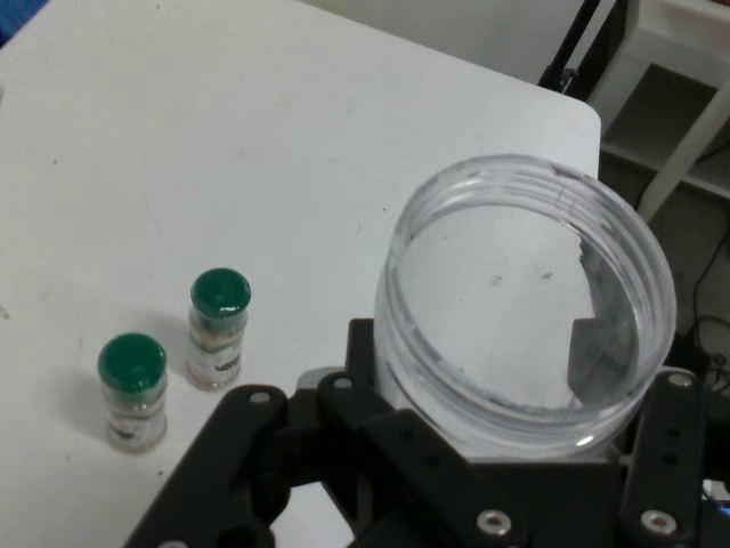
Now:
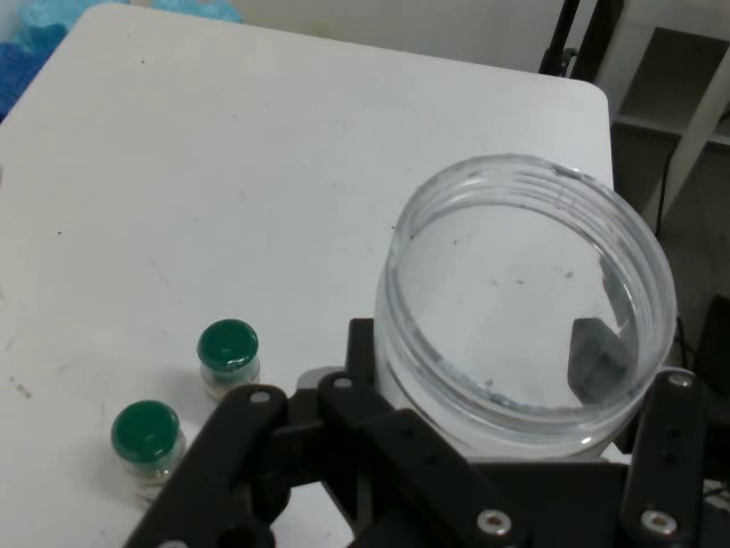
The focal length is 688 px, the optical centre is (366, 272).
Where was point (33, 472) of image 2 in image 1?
[6, 391]
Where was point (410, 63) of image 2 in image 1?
[419, 56]
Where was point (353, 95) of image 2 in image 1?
[361, 77]
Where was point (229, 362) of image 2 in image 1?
[221, 309]
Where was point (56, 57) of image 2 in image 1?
out of view
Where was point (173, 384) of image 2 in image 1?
[154, 327]
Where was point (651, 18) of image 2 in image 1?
[648, 54]
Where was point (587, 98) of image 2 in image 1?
[581, 117]
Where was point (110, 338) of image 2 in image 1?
[96, 274]
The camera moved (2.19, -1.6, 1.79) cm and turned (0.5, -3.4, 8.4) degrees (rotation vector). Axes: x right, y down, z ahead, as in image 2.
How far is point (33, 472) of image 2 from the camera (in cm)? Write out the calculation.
Match in image 1: (6, 391)
Lens distortion: small
Corrected for the turn = (6, 391) rotated by (-0.5, 3.4, -8.4) degrees = (77, 441)
Parallax in x = 77 − 33 = 44 px
Pixels from centre = 77 − 366 = -289 px
Depth = (focal length × move right − pixels from centre × move ahead) / parallax = (688 × 2.19 − (-289) × 1.79) / 44 = (1506.72 − (-517.31)) / 44 = 2024.03 / 44 = 46.0 cm
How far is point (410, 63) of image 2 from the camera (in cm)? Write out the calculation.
Match in image 1: (419, 56)
Lens distortion: small
Corrected for the turn = (419, 56) rotated by (-0.5, 3.4, -8.4) degrees = (428, 53)
Parallax in x = 428 − 410 = 18 px
Pixels from centre = 428 − 366 = 62 px
Depth = (focal length × move right − pixels from centre × move ahead) / parallax = (688 × 2.19 − 62 × 1.79) / 18 = (1506.72 − 110.98) / 18 = 1395.74 / 18 = 77.5 cm
